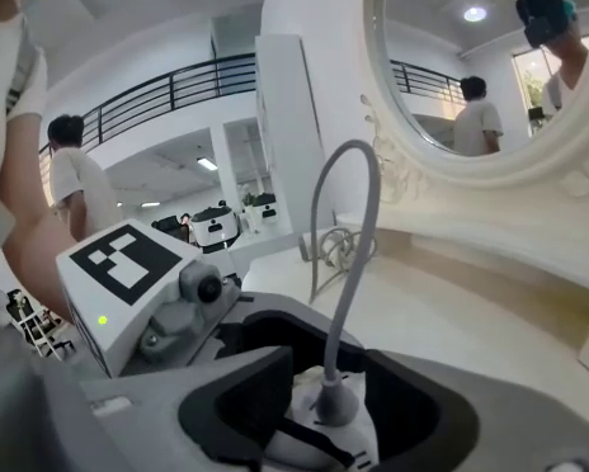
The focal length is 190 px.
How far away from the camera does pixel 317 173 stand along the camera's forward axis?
1002mm

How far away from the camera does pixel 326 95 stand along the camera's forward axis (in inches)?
29.34

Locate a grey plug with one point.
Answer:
(333,400)

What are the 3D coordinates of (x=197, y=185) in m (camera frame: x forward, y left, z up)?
(4.166, 2.185, 1.126)

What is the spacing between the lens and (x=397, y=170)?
407 mm

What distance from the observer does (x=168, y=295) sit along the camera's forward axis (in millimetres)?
105

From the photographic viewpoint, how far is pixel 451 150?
269 mm

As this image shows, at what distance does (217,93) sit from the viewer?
2.95 m

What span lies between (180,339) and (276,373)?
0.195 feet

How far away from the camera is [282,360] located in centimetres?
8.8

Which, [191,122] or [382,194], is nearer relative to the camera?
[382,194]

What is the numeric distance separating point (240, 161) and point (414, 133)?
409.8 cm

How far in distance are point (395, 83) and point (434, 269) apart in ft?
1.46

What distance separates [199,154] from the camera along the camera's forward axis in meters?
3.80

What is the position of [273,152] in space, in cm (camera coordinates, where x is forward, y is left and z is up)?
(99.6, 11.9, 44.0)

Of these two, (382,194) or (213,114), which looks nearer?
(382,194)

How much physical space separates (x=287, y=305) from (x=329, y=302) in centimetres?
16.0

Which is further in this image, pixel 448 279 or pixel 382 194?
pixel 382 194
